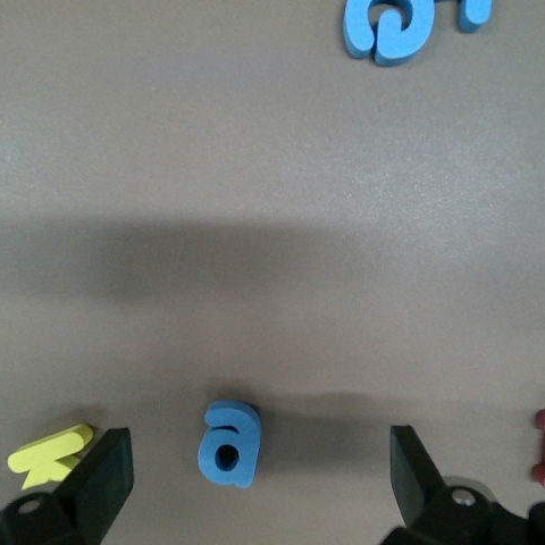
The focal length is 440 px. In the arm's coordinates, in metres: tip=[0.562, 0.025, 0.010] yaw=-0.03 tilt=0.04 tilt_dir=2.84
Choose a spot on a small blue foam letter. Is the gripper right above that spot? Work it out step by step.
Small blue foam letter: at (228, 449)
Going straight down, the gripper lands at: (264, 419)
Offset right in the picture: about -0.016 m
Offset up in the picture: about -0.015 m
Picture right, in the arm's axes = (cos(yaw), sin(yaw)) = (cos(-0.03), sin(-0.03)) = (1.000, -0.030)
Picture up, in the arm's axes = (-sin(yaw), cos(yaw)) = (0.030, 1.000)
Move = offset right * picture right + offset up * picture up = -0.016 * (1.000, -0.030) + (-0.015) * (0.030, 1.000) = (-0.016, -0.015) m
Target = tip + move = (0.562, 0.025) + (-0.016, -0.015) = (0.546, 0.010) m
Length of the move = sqrt((-0.016)^2 + (-0.015)^2) = 0.022 m
Lined up (within 0.02 m)? 0.022 >= 0.02, so no
